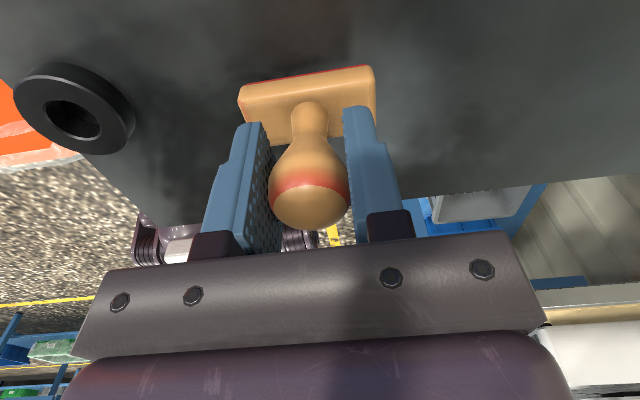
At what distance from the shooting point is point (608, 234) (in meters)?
0.97

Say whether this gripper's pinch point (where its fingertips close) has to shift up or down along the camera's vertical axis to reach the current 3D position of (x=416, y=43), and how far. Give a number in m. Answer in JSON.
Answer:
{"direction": "up", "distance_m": 0.057}

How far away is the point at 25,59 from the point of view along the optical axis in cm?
15.3

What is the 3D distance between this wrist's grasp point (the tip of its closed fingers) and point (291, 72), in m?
0.06

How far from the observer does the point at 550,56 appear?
0.16 meters

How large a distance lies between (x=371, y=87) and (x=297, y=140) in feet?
0.14

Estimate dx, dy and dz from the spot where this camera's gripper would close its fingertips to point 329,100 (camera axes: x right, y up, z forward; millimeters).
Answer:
(8, 23, 5)

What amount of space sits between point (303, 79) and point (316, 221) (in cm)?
6.9

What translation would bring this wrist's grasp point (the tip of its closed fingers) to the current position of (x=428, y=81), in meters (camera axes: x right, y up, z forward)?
(0.064, 0.044, 0.038)

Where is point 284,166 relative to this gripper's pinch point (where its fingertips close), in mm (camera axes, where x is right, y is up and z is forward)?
(-8, -10, -26)

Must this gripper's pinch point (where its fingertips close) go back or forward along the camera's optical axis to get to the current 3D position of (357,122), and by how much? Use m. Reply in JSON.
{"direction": "back", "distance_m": 0.025}

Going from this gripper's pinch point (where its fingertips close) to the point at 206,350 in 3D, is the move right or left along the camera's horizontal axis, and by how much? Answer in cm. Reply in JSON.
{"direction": "left", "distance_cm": 1.9}

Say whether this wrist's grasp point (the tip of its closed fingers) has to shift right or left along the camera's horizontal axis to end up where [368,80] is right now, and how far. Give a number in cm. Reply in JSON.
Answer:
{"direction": "right", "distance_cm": 2.5}

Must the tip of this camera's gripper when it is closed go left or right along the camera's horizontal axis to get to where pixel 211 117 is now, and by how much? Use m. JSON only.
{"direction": "left", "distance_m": 0.061}

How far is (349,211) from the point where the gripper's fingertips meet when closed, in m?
1.48

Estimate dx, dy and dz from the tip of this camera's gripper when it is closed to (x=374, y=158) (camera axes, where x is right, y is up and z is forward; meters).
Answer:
(0.021, -0.008, -0.037)

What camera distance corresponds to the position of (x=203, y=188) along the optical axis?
0.23 metres

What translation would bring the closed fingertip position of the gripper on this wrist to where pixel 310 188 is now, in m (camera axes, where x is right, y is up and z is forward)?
(0.001, -0.017, -0.031)

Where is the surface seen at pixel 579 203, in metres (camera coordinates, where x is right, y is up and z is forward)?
(0.920, -0.012, 1.076)
